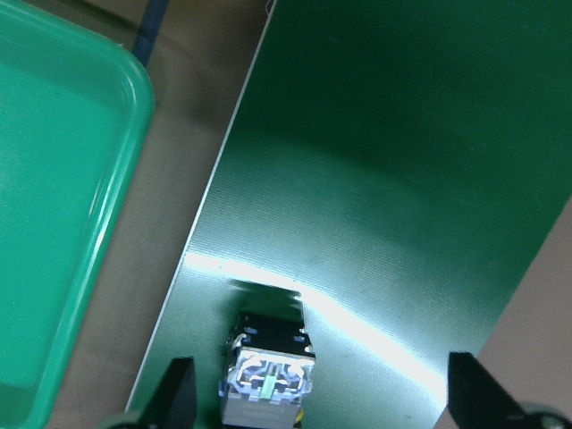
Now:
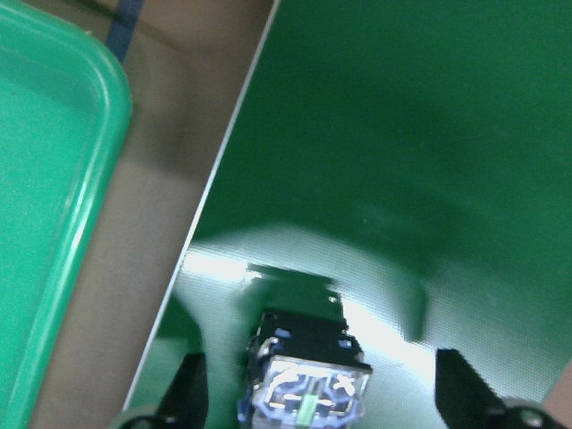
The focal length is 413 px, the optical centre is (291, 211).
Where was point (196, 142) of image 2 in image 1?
[205, 133]
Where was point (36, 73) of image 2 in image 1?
[75, 77]
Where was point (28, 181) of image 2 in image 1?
[67, 167]
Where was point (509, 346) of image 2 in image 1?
[457, 293]
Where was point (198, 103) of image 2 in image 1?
[207, 101]
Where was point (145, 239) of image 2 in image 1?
[163, 216]
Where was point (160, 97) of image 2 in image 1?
[176, 97]
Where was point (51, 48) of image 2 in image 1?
[89, 57]
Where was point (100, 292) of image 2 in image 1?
[125, 261]
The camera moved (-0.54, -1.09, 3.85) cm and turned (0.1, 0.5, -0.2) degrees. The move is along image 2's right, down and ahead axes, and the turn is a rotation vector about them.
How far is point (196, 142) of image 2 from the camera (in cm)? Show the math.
Same point in image 1: (205, 133)
Lens distortion: small
With the camera's turn undone = (205, 133) rotated by (-0.1, -0.5, 0.2) degrees = (202, 133)
Disparity in y = 133 - 142 = -9 px, too small to triangulate
Depth ~ 18.7 cm
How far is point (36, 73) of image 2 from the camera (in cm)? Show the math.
Same point in image 1: (75, 77)
Lens distortion: small
With the camera's turn undone = (75, 77) rotated by (-0.1, -0.5, 0.2) degrees = (71, 76)
Disparity in x = 71 - 36 = 35 px
Pixels from centre = 71 - 291 = -220 px
Depth = (focal length * move right - pixels from centre * move ahead) / disparity = (413 * (-0.54) - (-220) * 3.85) / 35 = (-223.02 - (-847)) / 35 = 623.98 / 35 = 17.8 cm
